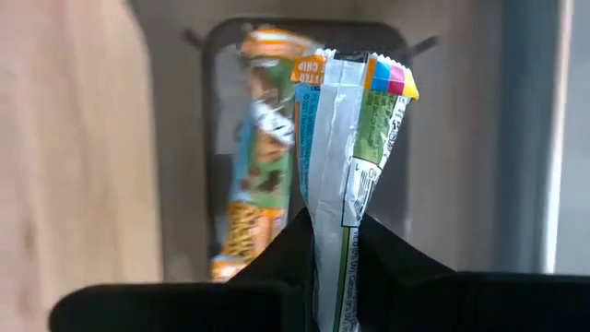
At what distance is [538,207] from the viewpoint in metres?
0.198

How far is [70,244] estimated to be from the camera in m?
0.167

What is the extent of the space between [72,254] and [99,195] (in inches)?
1.44

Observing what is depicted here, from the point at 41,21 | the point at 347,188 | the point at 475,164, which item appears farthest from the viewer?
the point at 475,164

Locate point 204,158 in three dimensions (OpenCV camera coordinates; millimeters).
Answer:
(-54, -5, 171)

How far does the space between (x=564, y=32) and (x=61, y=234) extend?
32.9 centimetres

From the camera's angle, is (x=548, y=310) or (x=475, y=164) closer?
(x=548, y=310)

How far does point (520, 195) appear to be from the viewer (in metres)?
0.196

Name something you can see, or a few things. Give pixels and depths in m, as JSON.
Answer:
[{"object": "granola bar", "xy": [343, 175], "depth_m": 0.085}]

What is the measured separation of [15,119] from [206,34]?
112 mm

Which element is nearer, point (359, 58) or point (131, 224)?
point (359, 58)

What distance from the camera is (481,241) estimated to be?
0.635 feet

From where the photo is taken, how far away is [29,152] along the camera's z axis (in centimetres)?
16.1

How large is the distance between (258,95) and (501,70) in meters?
0.158

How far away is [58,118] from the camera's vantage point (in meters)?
0.162

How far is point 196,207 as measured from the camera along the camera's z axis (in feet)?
0.567

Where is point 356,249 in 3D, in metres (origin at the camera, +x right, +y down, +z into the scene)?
(0.016, 0.022, 0.081)

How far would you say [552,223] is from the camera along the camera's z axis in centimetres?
20.0
